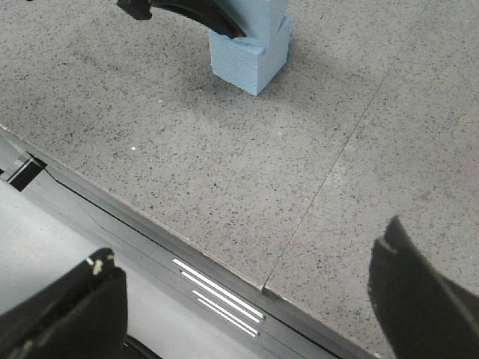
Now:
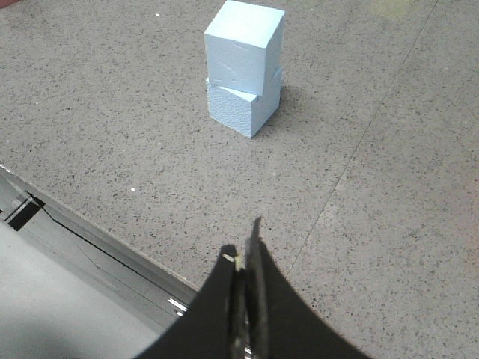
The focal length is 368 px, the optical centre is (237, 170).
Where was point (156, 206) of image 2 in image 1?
[157, 165]
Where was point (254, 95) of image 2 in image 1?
[260, 48]
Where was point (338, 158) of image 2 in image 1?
[348, 117]
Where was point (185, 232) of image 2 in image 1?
[188, 193]
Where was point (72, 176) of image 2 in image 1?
[70, 135]
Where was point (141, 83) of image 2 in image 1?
[140, 36]
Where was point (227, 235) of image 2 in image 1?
[231, 196]
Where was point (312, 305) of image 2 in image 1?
[317, 266]
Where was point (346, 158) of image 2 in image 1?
[356, 117]
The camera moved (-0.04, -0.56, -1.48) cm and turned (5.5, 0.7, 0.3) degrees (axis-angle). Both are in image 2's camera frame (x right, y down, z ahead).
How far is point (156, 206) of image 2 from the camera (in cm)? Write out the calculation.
Match in image 1: (157, 165)
Lens distortion: small
With the camera's turn undone = (157, 165) rotated by (-5.5, -0.7, -0.3) degrees = (152, 201)
Disparity in y = 201 - 206 = -5 px, too small to triangulate
Depth ≈ 37.0 cm
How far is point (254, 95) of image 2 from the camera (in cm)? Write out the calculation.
Match in image 1: (260, 48)
Lens distortion: small
With the camera's turn undone = (260, 48) rotated by (-5.5, -0.7, -0.3) degrees = (254, 86)
Disparity in y = 86 - 95 = -9 px, too small to triangulate
Depth ≈ 37.5 cm
